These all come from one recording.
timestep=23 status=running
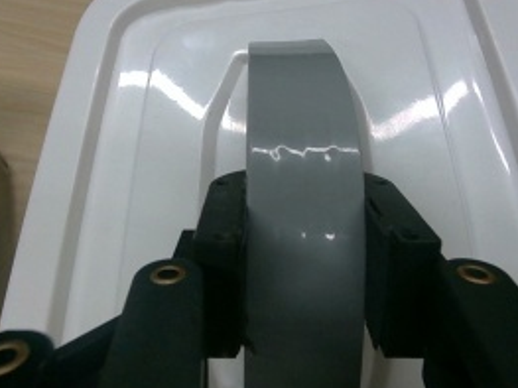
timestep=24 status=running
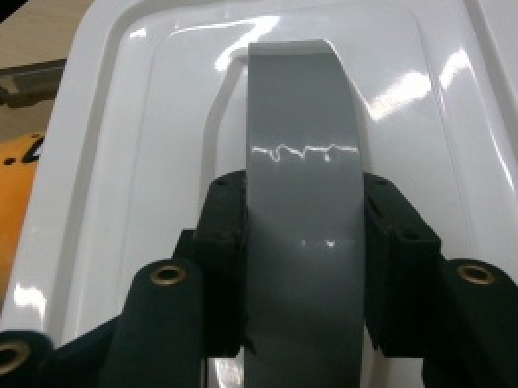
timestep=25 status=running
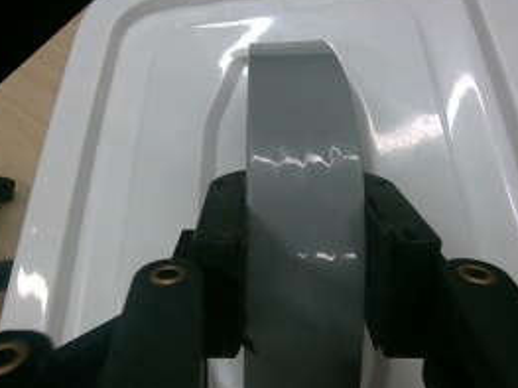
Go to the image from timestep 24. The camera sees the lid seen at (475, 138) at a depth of 12.2cm.
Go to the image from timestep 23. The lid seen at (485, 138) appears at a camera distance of 11.9cm.
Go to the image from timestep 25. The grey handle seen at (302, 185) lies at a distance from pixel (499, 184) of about 6.0cm.
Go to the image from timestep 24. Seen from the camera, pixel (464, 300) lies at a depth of 6.2cm.
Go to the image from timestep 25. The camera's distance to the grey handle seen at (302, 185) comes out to 8.7cm.
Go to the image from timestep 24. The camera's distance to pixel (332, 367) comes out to 8.2cm.
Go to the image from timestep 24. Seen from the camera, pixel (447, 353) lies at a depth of 6.6cm.
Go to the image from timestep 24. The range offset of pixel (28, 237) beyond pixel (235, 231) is 5.6cm.
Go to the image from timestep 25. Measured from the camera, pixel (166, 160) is 14.2cm away.
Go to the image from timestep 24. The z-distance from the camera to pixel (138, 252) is 12.4cm.
